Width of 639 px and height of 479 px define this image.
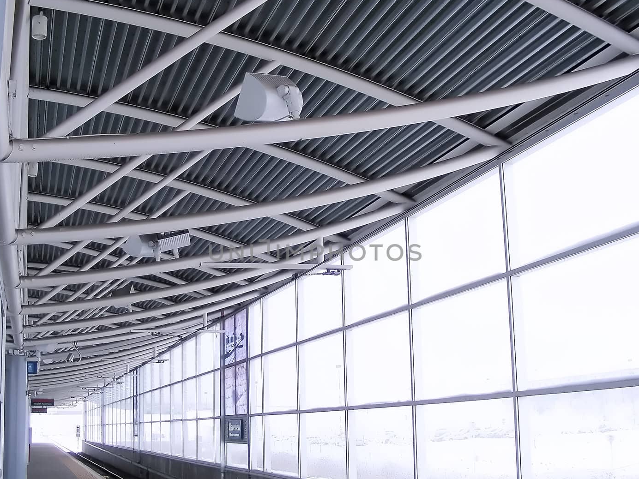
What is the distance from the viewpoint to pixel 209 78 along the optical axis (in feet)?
35.7

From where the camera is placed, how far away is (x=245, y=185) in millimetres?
15288

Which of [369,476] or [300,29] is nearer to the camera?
[300,29]

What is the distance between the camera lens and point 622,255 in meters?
9.65

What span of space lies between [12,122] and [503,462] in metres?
9.29

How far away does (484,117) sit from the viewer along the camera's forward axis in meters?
11.5

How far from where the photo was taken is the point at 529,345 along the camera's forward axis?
11.3 meters

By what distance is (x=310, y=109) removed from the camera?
39.6ft

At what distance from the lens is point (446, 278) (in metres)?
13.6

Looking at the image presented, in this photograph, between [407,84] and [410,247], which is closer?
[407,84]

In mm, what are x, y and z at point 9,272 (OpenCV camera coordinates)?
(-5855, 615, 13192)

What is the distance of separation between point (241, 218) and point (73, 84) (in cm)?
369

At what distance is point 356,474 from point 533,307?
7734mm

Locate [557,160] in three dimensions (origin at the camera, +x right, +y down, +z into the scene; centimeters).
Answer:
(371, -123, 1099)

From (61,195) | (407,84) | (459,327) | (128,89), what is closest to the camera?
(128,89)

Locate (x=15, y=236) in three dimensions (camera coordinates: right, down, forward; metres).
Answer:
(-4.69, -0.05, 10.79)

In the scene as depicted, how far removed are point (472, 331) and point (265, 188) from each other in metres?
5.54

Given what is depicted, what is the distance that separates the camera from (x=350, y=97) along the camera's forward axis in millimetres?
11557

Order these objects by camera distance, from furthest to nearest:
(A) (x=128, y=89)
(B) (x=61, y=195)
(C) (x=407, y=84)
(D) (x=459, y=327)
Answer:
(B) (x=61, y=195) > (D) (x=459, y=327) > (C) (x=407, y=84) > (A) (x=128, y=89)

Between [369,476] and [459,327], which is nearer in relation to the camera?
[459,327]

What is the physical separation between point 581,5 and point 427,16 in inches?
74.9

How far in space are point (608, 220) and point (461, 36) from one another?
3.28m

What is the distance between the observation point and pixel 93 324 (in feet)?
80.1
